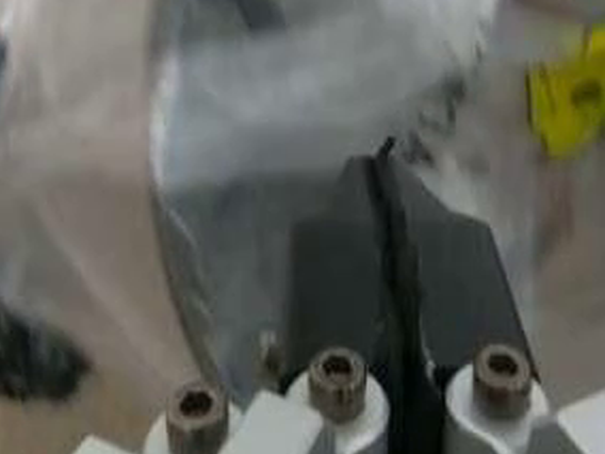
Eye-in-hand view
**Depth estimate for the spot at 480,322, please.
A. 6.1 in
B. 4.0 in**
B

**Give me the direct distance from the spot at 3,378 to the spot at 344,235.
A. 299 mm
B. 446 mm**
B

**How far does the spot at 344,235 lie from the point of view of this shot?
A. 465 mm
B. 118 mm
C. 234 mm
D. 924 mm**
B

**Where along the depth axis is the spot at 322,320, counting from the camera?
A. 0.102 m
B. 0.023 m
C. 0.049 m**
A

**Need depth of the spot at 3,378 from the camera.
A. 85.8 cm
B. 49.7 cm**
B

